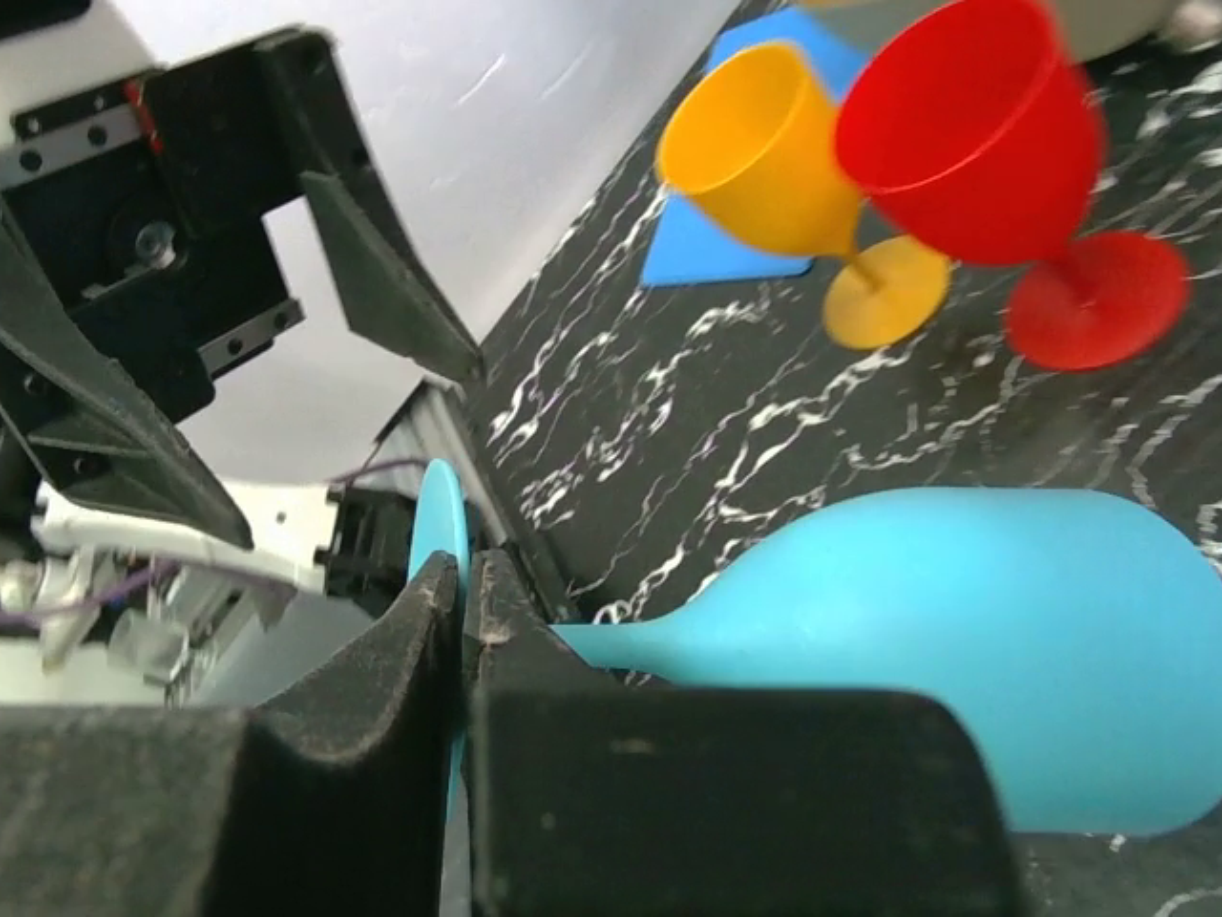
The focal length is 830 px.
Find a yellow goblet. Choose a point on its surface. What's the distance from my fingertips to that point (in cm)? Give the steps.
Where the fingertips would meet: pixel (463, 565), depth: about 14.9 cm
Yellow goblet: pixel (778, 153), depth: about 37.1 cm
Forward = object depth - fingertip depth = 37.1 - 14.9 = 22.2 cm
Right of the fingertips: about 13.0 cm
Down from the fingertips: about -15.8 cm
Straight-line distance = sqrt(forward^2 + right^2 + down^2) = sqrt(22.2^2 + 13.0^2 + (-15.8)^2) = 30.2 cm
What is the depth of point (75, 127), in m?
0.233
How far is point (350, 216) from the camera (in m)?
0.259
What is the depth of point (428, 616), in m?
0.107
